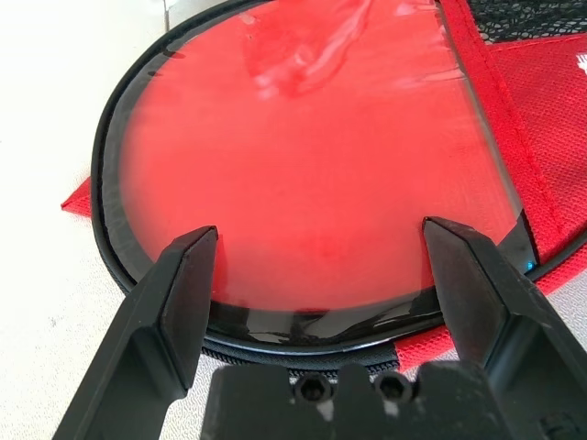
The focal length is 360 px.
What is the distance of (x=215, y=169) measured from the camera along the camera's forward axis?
14.8 cm

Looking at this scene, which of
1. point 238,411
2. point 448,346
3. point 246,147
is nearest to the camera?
point 238,411

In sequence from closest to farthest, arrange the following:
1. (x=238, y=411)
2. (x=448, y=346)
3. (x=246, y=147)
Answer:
1. (x=238, y=411)
2. (x=448, y=346)
3. (x=246, y=147)

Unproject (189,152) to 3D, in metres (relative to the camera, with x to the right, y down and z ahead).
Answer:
(-0.044, -0.029, 0.153)

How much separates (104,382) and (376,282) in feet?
0.269

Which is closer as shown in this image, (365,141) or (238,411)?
(238,411)

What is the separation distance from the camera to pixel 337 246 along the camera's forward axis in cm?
12.6

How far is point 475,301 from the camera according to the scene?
87 millimetres

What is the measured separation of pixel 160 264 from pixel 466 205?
100 mm

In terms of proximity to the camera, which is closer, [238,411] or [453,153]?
[238,411]

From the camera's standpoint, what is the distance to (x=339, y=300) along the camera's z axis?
0.118 meters

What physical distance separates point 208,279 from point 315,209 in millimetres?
46

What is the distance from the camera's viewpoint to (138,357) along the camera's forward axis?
0.245 ft

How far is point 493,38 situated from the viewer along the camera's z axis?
0.154 metres

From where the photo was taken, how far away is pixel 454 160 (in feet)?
0.431

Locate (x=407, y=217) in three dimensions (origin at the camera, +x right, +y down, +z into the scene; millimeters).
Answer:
(39, -2, 125)

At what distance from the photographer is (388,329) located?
111 millimetres

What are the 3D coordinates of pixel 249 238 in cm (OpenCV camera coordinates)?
(-1.6, 0.6, 13.3)

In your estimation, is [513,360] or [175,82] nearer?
[513,360]

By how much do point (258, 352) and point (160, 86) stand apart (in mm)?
129

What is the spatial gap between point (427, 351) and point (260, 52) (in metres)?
0.144

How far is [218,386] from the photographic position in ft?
0.203

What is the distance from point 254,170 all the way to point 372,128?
50 millimetres
